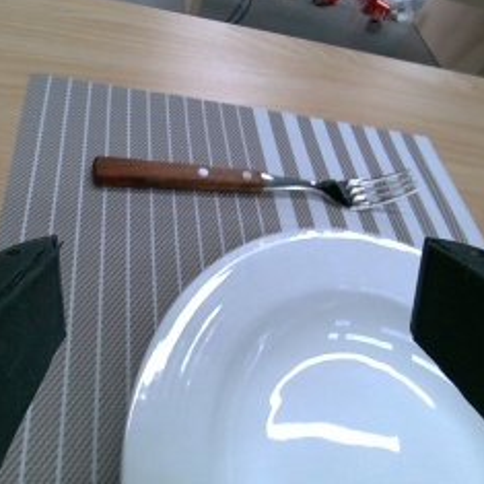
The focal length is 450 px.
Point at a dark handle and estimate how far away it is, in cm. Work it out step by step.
Position in the image: (118, 171)
Endpoints: (93, 171), (260, 178)
Size in pixels = √((260 − 93)² + (178 − 171)²) = 167 px
Physical size ≈ 9.5 cm
Distance from the camera = focal length × physical size / size in pixels = 450 × 9.5 / 167 = 25.6 cm
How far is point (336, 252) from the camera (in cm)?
21.2
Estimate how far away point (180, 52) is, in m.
0.34
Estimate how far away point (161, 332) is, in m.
0.17
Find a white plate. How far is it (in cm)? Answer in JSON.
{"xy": [291, 392], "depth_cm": 19.2}
